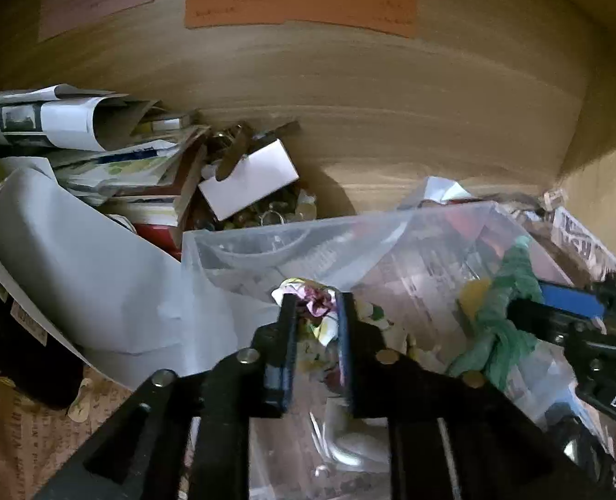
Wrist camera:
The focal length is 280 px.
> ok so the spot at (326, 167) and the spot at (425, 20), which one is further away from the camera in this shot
the spot at (326, 167)
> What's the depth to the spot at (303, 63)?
around 206 millimeters
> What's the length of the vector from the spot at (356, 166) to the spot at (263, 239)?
around 164 millimeters
